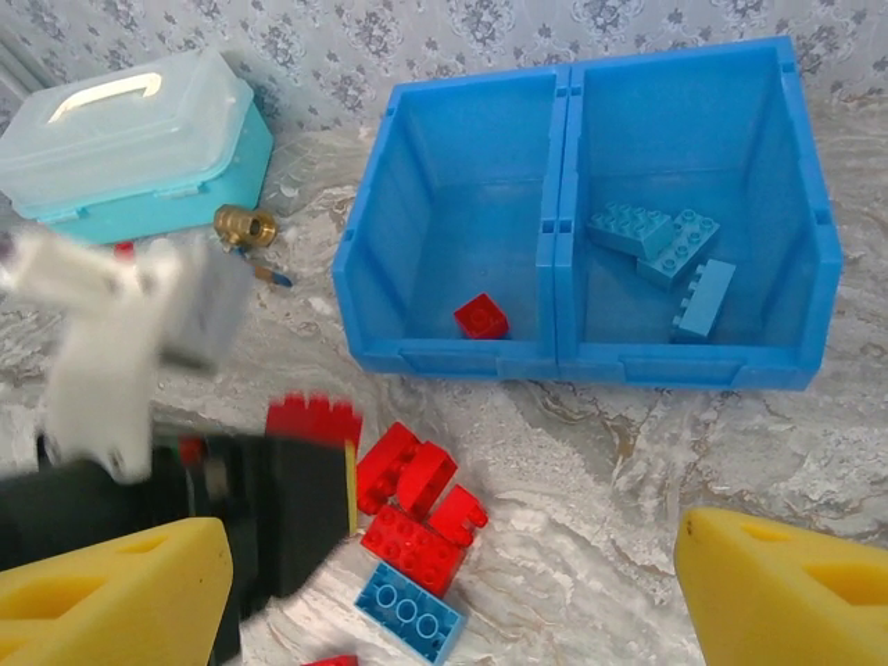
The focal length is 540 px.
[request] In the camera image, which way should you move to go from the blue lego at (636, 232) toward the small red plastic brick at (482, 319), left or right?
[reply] Left.
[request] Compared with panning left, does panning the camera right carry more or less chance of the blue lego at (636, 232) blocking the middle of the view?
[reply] More.
